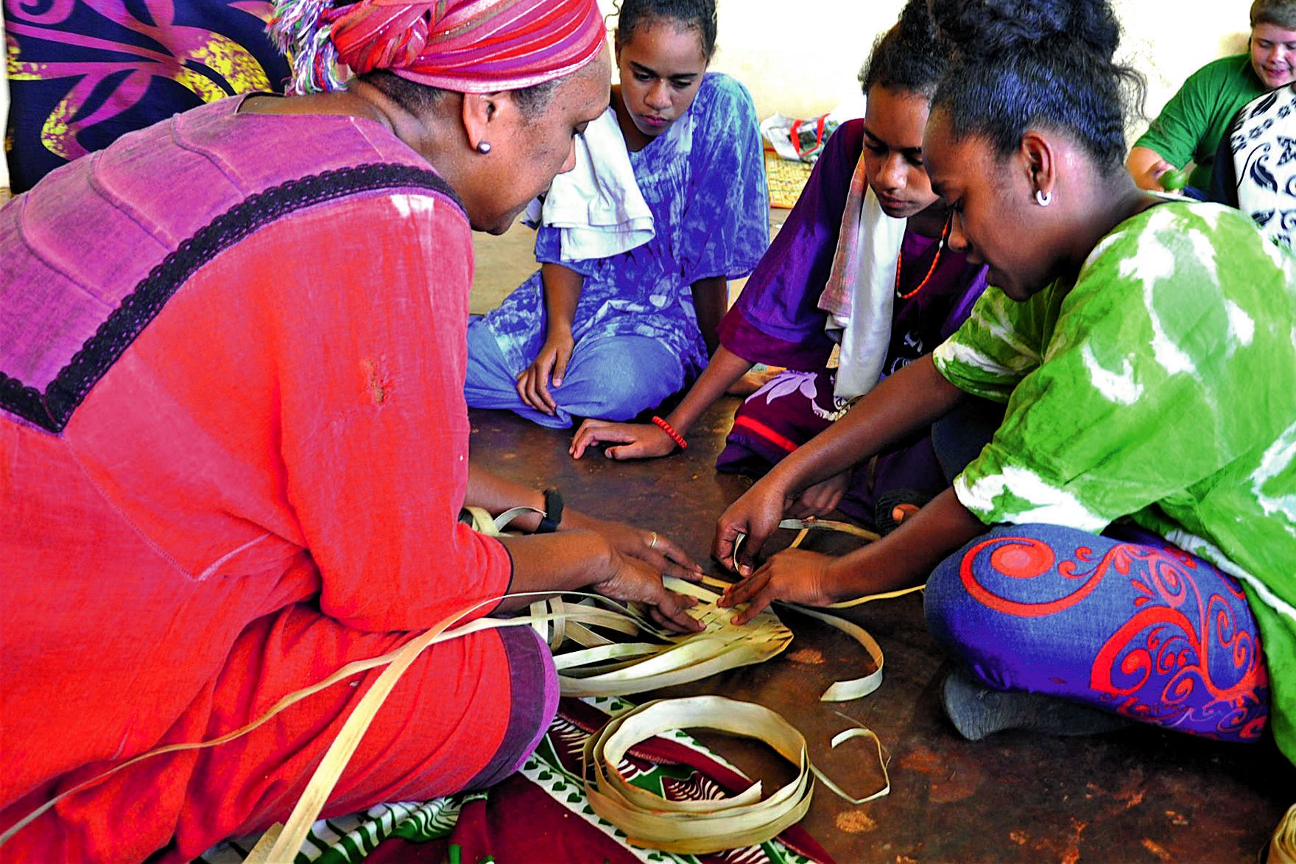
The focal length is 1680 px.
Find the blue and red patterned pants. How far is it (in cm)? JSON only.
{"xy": [1105, 627], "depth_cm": 166.2}
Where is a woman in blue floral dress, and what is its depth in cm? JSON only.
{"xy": [687, 198], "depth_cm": 283.3}
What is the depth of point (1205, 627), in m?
1.68
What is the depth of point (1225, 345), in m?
1.63
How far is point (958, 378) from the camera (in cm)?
204.5
